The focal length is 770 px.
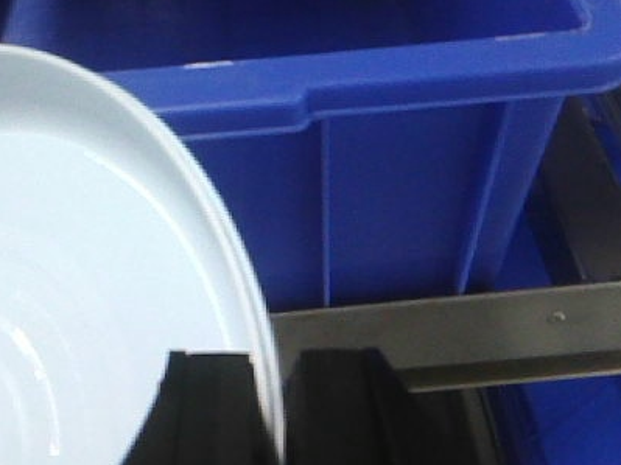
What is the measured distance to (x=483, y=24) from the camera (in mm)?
374

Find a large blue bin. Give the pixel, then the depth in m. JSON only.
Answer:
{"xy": [302, 22], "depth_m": 0.551}

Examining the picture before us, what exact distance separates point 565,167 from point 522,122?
0.152 metres

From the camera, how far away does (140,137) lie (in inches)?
5.08

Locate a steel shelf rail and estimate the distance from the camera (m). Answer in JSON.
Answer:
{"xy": [551, 314], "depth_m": 0.404}

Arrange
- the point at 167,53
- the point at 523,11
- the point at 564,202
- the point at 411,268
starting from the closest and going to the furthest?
the point at 523,11
the point at 411,268
the point at 564,202
the point at 167,53

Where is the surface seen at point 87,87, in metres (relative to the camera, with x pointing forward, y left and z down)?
(0.132, 0.039, -0.025)

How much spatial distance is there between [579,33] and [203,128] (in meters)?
0.132

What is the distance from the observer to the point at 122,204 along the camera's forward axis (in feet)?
0.473

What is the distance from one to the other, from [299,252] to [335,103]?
104 millimetres

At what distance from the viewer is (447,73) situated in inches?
10.12

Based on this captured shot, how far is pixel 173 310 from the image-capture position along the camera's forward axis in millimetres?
138

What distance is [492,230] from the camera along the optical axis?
1.164 ft

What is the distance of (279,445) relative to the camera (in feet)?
0.325

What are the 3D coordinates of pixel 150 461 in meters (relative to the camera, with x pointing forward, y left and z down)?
(0.090, 0.019, 0.026)

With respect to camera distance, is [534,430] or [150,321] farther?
[534,430]

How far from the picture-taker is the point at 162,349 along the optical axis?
0.139m

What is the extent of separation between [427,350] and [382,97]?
0.196 m

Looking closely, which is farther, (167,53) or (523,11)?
(167,53)
